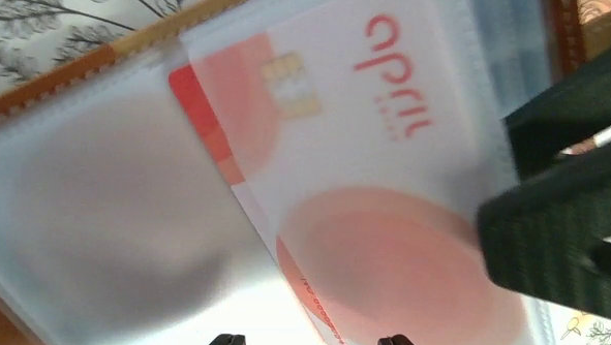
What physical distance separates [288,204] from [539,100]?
0.054 m

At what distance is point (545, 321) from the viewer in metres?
0.086

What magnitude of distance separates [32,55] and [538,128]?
9.9cm

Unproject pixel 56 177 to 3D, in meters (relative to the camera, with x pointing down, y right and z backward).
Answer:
(0.001, -0.052, -0.094)

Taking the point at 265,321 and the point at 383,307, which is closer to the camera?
the point at 383,307

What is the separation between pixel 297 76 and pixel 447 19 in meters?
0.027

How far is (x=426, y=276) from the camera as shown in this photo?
90mm

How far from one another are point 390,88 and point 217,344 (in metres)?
0.057

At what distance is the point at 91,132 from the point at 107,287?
3.7 cm

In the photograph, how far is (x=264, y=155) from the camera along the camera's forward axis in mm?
96

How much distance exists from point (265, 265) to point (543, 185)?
0.240 feet

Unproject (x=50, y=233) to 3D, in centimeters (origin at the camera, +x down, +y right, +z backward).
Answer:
(1.3, -5.5, -9.6)

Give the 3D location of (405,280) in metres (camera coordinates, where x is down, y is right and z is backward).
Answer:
(0.023, 0.021, -0.093)

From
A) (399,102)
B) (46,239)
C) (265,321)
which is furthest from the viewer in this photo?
(265,321)

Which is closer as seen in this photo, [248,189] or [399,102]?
[399,102]

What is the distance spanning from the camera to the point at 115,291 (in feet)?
0.344

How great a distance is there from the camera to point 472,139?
74 millimetres

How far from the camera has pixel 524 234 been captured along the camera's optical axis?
68mm

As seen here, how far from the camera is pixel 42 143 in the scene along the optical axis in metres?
0.092

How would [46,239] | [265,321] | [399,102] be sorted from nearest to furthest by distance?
[399,102]
[46,239]
[265,321]

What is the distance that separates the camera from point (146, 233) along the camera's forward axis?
104mm

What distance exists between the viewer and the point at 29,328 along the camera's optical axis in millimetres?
99

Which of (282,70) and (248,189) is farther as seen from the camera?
(248,189)
